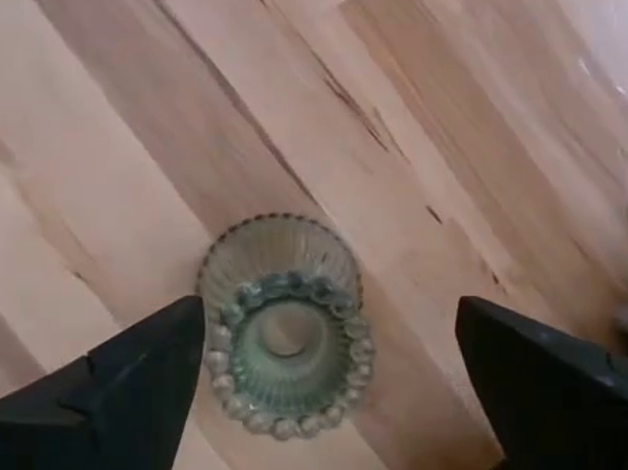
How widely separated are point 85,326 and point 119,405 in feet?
0.478

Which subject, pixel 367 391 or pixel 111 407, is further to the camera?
pixel 367 391

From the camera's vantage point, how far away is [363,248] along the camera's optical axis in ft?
0.671

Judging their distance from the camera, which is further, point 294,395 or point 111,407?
point 294,395

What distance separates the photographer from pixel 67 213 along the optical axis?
0.188m

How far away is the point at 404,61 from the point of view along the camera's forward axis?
0.204m

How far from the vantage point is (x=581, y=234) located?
8.53 inches

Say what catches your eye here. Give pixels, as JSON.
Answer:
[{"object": "ribbed glass holder", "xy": [287, 343]}]

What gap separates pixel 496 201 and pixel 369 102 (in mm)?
73

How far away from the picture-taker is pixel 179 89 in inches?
7.57

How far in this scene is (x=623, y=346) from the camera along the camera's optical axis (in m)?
0.219

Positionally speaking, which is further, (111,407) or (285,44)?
(285,44)

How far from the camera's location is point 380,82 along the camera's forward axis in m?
0.203

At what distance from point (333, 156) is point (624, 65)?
0.466 feet

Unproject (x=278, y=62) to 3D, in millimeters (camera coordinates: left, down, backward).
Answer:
(15, -74, -197)

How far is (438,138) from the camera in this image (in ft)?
0.679

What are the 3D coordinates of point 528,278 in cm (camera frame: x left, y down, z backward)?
(-9.7, 2.0, -21.4)

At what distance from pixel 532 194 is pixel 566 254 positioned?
3.2cm
